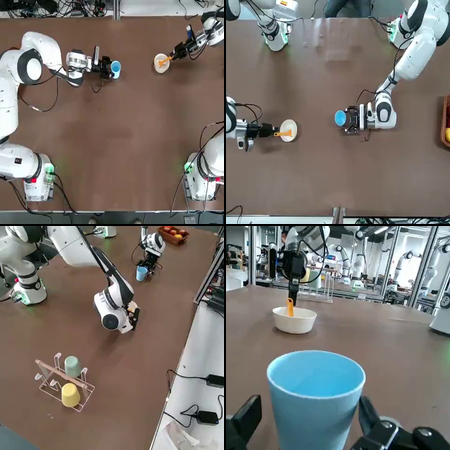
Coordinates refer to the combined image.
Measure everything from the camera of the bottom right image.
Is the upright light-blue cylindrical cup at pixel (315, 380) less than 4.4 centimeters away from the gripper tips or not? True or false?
True

